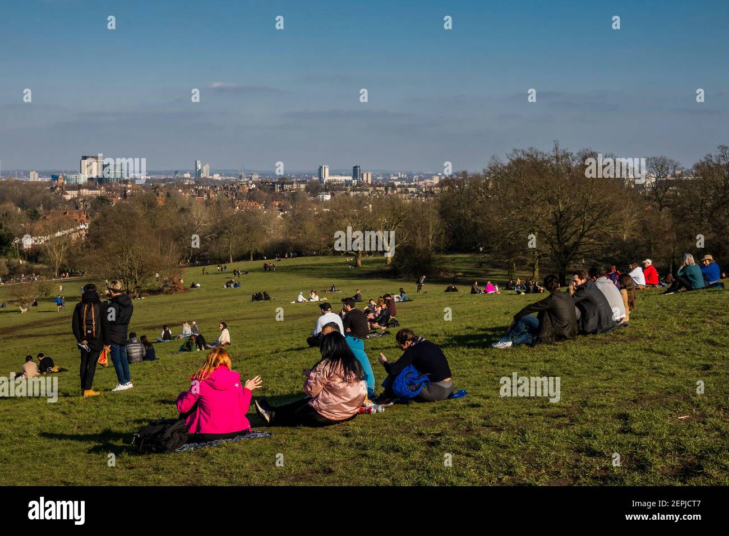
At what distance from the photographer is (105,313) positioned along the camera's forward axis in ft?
45.0

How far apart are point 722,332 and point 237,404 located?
10897mm

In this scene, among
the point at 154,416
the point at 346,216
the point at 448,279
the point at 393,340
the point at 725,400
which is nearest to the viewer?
the point at 725,400

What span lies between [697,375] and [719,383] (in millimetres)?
822

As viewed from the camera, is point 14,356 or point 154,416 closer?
point 154,416

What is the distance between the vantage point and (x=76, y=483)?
26.1 ft

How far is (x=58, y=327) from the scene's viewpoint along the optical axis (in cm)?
4144

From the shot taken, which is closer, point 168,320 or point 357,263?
point 168,320

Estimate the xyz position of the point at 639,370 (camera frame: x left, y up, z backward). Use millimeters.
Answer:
(-4956, -1854, -11953)

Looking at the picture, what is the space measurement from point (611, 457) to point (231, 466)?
447 cm

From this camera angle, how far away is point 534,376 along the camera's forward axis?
12.1m

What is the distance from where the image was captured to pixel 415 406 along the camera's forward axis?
10.6 m

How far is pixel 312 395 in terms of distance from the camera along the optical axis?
31.4 ft

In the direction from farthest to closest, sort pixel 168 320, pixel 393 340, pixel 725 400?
pixel 168 320 > pixel 393 340 > pixel 725 400

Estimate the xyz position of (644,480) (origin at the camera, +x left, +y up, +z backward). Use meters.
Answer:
(-2.84, -2.16, -6.74)

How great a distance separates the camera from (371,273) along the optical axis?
223 feet

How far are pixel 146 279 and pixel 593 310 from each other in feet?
176

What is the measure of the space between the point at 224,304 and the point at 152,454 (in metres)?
39.6

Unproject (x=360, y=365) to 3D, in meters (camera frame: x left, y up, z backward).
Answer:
(0.05, -1.42, -9.70)

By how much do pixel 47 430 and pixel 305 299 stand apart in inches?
1350

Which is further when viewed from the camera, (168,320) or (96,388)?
(168,320)

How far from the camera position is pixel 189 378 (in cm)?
1609

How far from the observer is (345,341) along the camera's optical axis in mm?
9570
